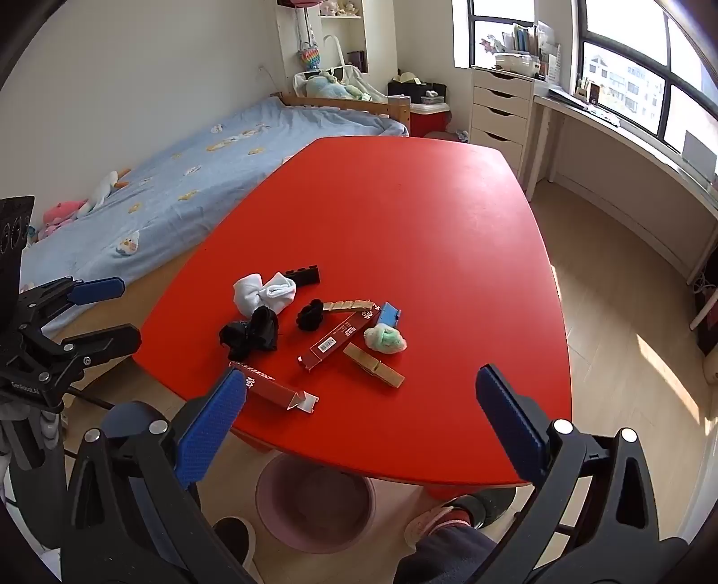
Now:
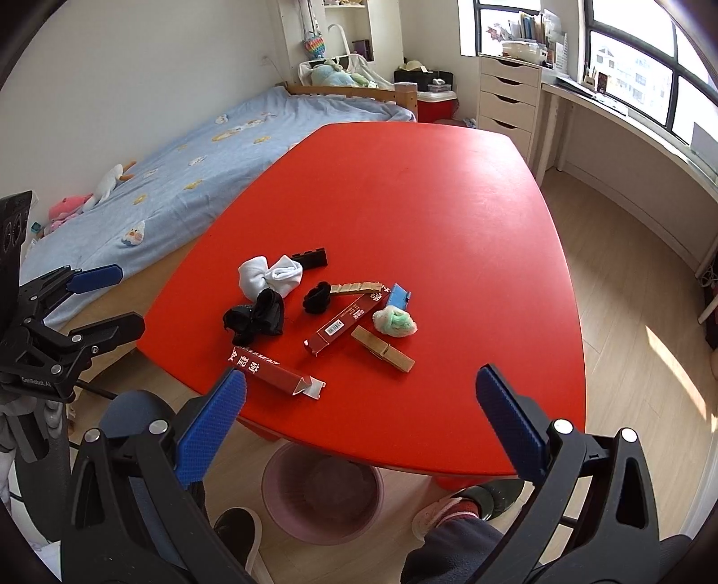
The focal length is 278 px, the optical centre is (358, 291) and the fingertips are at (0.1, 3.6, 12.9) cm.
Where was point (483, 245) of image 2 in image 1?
[473, 262]
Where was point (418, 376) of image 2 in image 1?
[408, 391]
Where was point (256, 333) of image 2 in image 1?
[252, 348]
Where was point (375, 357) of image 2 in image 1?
[366, 373]
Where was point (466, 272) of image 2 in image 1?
[455, 289]
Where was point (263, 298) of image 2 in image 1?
[258, 315]
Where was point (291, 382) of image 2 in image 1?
[285, 397]
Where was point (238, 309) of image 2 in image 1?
[234, 325]
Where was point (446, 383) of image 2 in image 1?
[435, 398]
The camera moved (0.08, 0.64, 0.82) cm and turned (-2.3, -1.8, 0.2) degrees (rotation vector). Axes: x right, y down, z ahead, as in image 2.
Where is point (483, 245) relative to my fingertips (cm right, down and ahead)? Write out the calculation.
Match in image 1: (473, 262)
Lens distortion: small
Without the rotation = (473, 262) rotated by (2.3, 1.8, -0.2) degrees = (484, 250)
Disparity in y = 250 − 245 = 5 px, too small to triangulate
Estimated depth ≈ 30.8 cm
Right of the camera ≈ 15.0 cm
Down from the camera ≈ -5.5 cm
From the fingertips = (right, down, depth) − fingertips = (15.0, -5.5, 30.8) − (0.1, 3.6, 12.9) = (14.9, -9.1, 17.9) cm
If I closed now, would that point be between the fingertips? no
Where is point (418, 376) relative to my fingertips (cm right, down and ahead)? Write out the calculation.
Match in image 1: (408, 391)
Lens distortion: small
Without the rotation = (408, 391) rotated by (2.3, 1.8, -0.2) degrees = (417, 379)
Disparity in y = 379 − 376 = 3 px, too small to triangulate
Estimated depth ≈ 21.9 cm
Right of the camera ≈ 4.9 cm
Down from the camera ≈ 7.0 cm
From the fingertips = (right, down, depth) − fingertips = (4.9, 7.0, 21.9) − (0.1, 3.6, 12.9) = (4.8, 3.4, 9.0) cm
If I closed now, would that point be between the fingertips? no
